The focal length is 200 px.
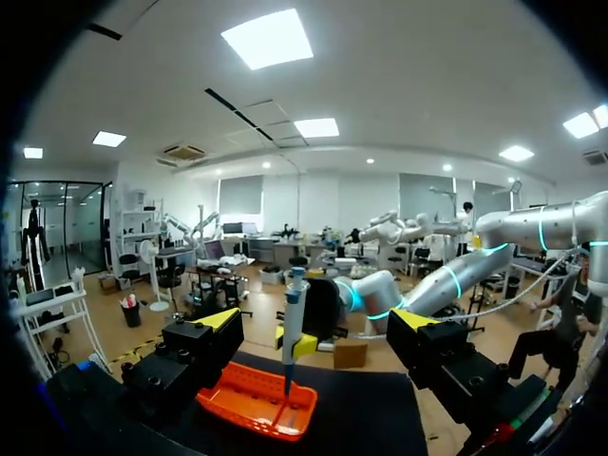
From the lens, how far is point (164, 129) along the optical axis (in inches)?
81.50

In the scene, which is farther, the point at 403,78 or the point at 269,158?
the point at 269,158

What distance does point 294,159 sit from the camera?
13.239ft

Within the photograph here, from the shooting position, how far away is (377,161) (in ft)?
12.967

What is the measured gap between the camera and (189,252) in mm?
2832

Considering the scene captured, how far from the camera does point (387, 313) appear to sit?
1.420ft

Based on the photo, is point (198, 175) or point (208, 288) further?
point (198, 175)

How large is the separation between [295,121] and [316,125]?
310mm

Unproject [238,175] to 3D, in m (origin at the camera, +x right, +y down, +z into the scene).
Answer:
(-2.059, -1.732, 5.126)

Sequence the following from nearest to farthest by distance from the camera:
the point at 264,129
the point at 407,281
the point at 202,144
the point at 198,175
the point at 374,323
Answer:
1. the point at 374,323
2. the point at 264,129
3. the point at 202,144
4. the point at 407,281
5. the point at 198,175

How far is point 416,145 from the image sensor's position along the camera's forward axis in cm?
304.4

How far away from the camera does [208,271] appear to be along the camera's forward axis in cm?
169.9

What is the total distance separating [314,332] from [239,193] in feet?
18.212

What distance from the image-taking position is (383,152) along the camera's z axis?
3363 mm

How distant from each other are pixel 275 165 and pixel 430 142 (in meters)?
3.376

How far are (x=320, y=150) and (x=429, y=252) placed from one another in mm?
2687

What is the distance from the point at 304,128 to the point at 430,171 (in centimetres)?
331.9

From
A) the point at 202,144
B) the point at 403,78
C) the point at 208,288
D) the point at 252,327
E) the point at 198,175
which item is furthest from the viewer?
the point at 198,175

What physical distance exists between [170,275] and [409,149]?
13.528 ft

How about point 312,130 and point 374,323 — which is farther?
point 312,130

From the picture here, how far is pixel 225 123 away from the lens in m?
2.342

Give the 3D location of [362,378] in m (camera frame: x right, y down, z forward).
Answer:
(0.149, 0.429, 0.493)

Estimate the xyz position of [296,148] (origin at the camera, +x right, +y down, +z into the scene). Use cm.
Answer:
(-31.2, -168.1, 353.4)
